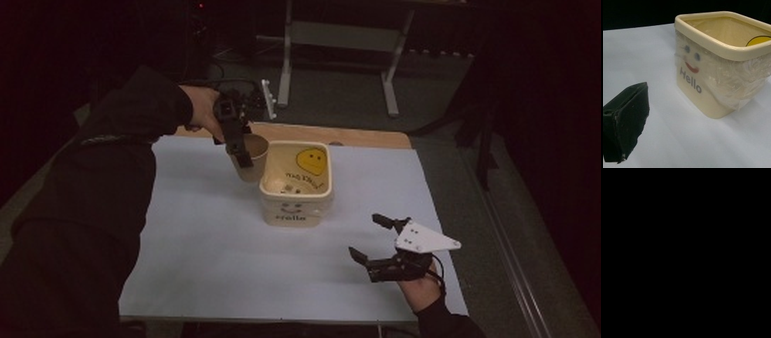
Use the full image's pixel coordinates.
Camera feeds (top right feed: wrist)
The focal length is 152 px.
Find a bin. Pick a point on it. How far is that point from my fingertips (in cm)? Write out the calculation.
Where the fingertips would meet: at (707, 95), depth ≈ 11.2 cm
Bin: at (725, 59), depth ≈ 20.0 cm
Forward = object depth − fingertip depth = 20.0 − 11.2 = 8.8 cm
Right of the fingertips ≈ 3.2 cm
Down from the fingertips ≈ -4.1 cm
Distance = √(forward² + right² + down²) = √(8.8² + 3.2² + (-4.1)²) = 10.2 cm
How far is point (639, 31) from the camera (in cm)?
55.4
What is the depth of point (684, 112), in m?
0.29
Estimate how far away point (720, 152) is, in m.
0.24
